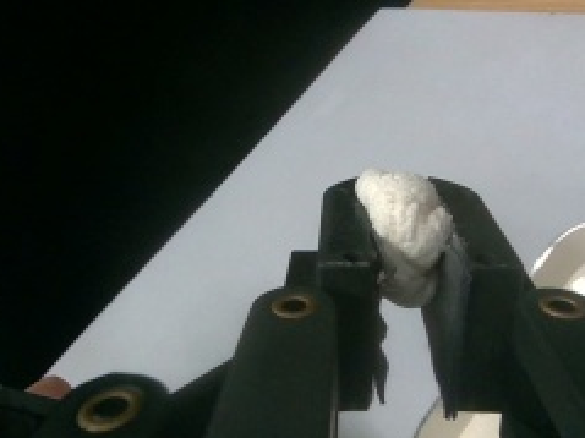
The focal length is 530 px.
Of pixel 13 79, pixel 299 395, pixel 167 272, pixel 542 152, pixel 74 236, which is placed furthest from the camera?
pixel 74 236

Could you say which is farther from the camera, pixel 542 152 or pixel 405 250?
pixel 542 152

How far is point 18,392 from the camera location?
0.209m

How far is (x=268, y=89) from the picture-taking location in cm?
77.9

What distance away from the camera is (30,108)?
26.20 inches

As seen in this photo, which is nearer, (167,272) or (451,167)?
(451,167)

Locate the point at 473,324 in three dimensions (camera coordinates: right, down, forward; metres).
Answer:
(0.028, 0.016, 0.080)

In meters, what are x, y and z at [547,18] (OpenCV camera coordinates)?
(0.179, -0.142, 0.353)

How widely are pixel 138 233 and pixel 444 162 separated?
52.0cm

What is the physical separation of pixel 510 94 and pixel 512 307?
0.956 ft

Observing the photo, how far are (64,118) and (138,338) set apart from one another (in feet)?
1.213

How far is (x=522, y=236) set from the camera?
0.265m

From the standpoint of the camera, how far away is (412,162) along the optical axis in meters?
0.351

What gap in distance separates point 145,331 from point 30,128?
14.68 inches

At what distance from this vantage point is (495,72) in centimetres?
35.3

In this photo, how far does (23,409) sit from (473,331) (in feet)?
0.601

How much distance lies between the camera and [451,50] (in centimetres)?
40.0

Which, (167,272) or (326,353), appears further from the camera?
(167,272)

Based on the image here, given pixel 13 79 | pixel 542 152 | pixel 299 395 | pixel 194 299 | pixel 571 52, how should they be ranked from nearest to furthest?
pixel 299 395
pixel 542 152
pixel 571 52
pixel 194 299
pixel 13 79

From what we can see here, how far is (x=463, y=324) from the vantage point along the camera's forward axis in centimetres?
8.1

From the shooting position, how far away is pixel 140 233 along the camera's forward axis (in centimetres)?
75.1

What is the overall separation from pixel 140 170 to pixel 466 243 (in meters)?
0.688

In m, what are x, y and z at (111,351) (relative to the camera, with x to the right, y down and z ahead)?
(-0.142, 0.104, 0.441)
